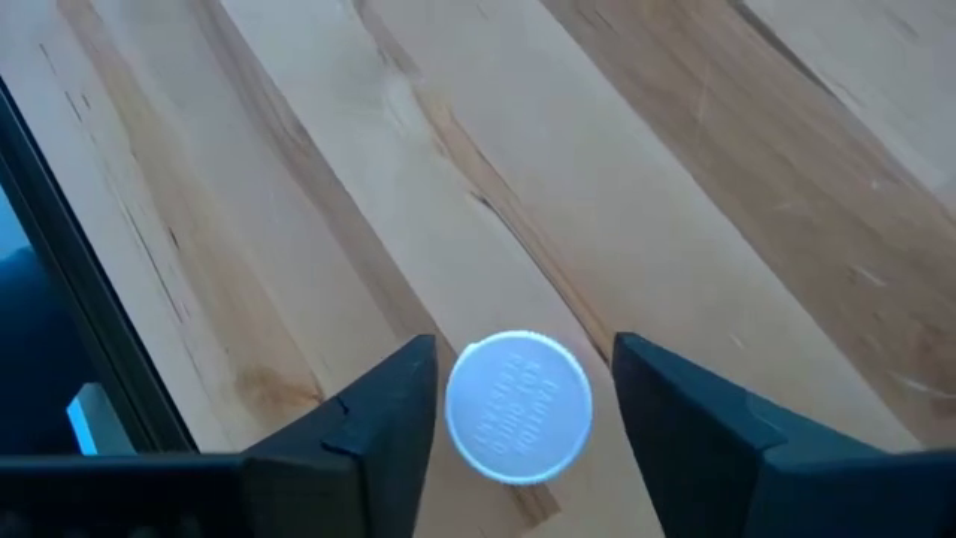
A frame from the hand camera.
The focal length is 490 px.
**Which way is the pale cap from the fingertips, left or right, and how far?**
left 0.5 cm

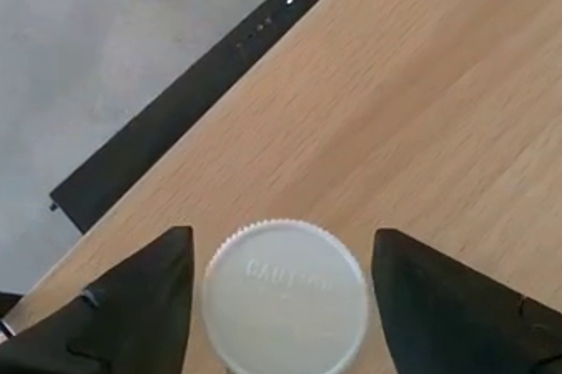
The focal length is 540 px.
**Which way is the pale cap from the fingertips, left or right, and how far?**
left 0.4 cm

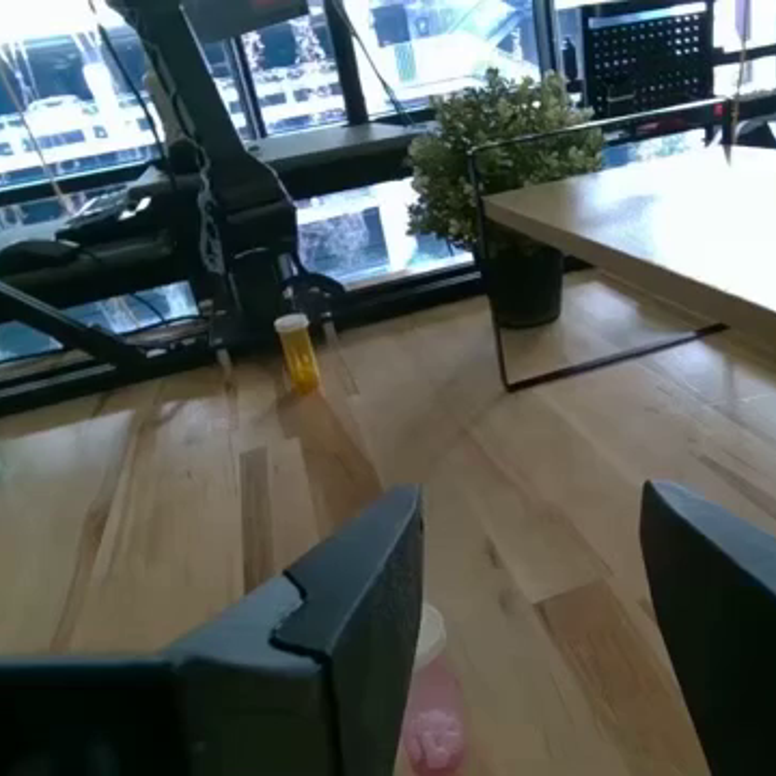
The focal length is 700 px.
**Which way is the pink bottle at column 427, row 712 from the fingertips, left or right, and how far?**
left 3.0 cm

